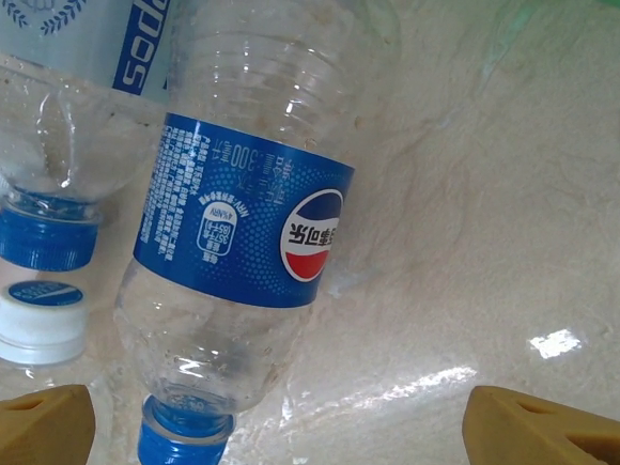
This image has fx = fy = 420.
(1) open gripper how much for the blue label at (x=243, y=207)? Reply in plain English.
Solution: A grasp on the blue label at (x=243, y=207) requires a jaw opening of about 5 centimetres.
